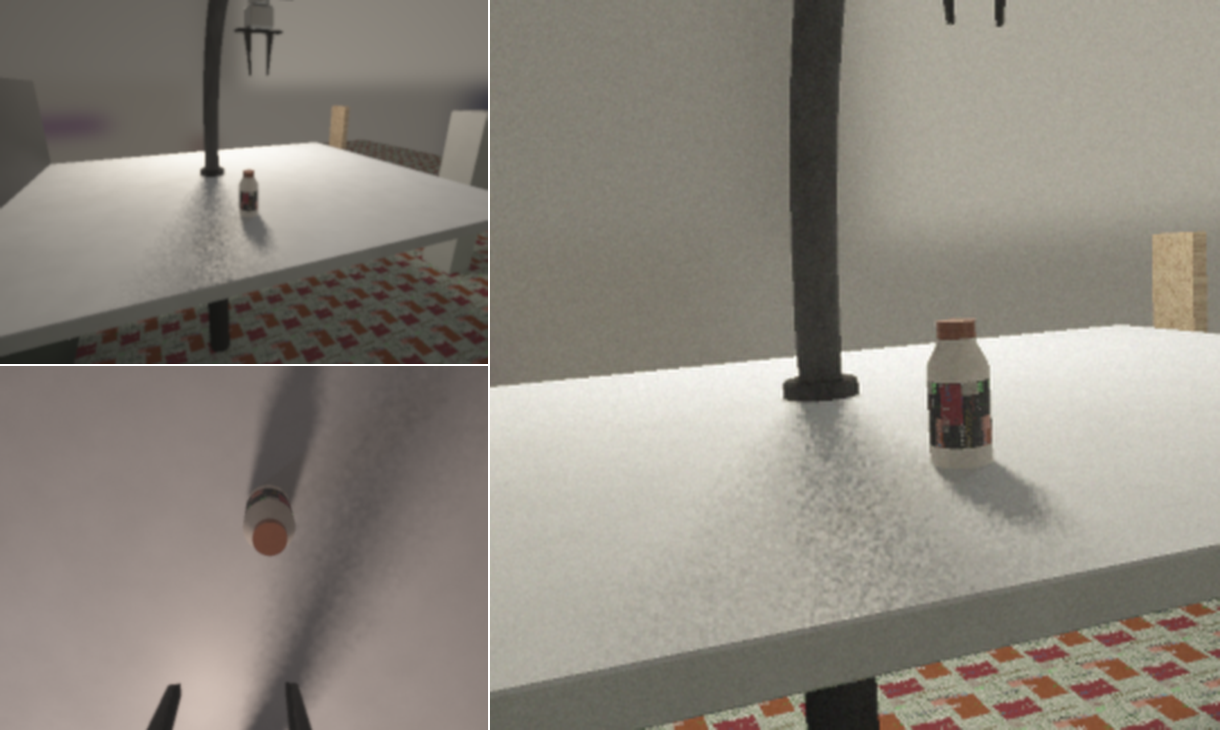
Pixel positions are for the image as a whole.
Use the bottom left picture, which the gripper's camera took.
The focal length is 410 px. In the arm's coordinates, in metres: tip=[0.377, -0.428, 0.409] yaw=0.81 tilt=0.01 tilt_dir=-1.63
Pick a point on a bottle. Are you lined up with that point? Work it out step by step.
Bottle: at (269, 521)
Where the gripper would land: (252, 490)
Gap right in the image ≈ 0.016 m
Gap up in the image ≈ -0.004 m
Image right, in the arm's axes = (cos(yaw), sin(yaw)) = (cos(0.81), sin(0.81)) = (0.689, 0.724)
Image up, in the arm's axes = (-sin(yaw), cos(yaw)) = (-0.724, 0.689)
Move = gap right × image right + gap up × image up = 0.016 × (0.689, 0.724) + (-0.004) × (-0.724, 0.689) = (0.014, 0.009) m
New position = tip + move = (0.377, -0.428) + (0.014, 0.009) = (0.391, -0.419) m
Length of the move = √(0.014² + 0.009²) = 0.017 m
Lined up (within 0.02 m)? 0.017 < 0.02, so yes
